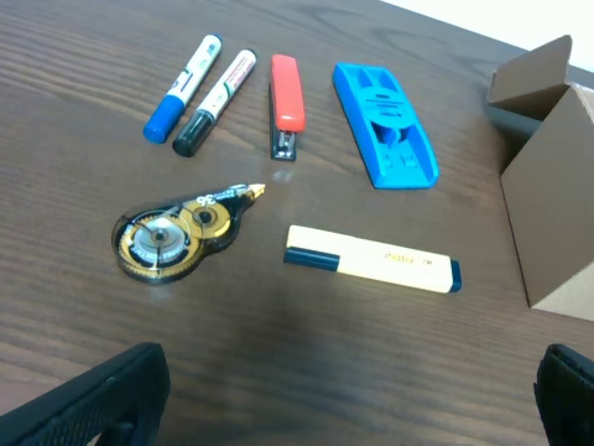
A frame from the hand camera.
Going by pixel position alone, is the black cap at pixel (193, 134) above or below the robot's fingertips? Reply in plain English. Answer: In the frame, the black cap at pixel (193, 134) is above the robot's fingertips.
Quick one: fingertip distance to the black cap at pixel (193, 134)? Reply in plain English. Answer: About 231 millimetres straight-line.
